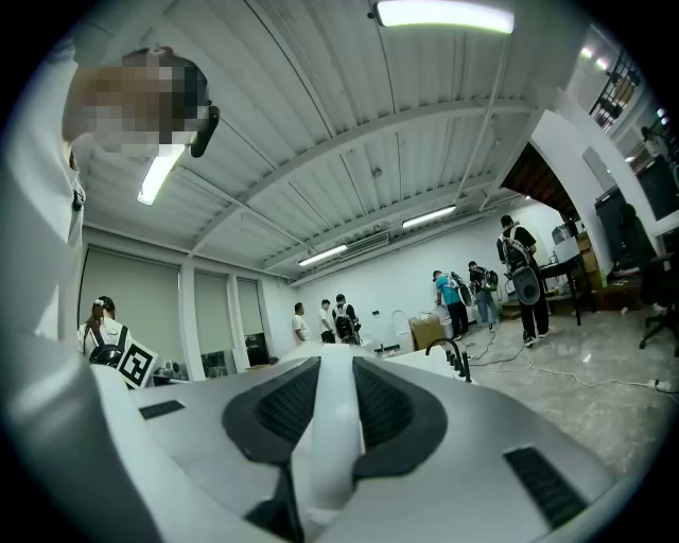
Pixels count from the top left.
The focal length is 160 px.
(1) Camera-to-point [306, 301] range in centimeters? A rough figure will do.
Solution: 481 cm
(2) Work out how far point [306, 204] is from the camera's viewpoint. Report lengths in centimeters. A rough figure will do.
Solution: 229 cm
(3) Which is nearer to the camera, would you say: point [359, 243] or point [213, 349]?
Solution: point [213, 349]
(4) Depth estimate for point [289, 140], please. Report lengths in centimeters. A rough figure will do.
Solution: 131 cm
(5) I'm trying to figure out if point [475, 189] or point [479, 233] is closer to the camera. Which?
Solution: point [475, 189]
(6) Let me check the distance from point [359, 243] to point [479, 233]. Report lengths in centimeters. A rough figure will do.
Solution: 334 cm
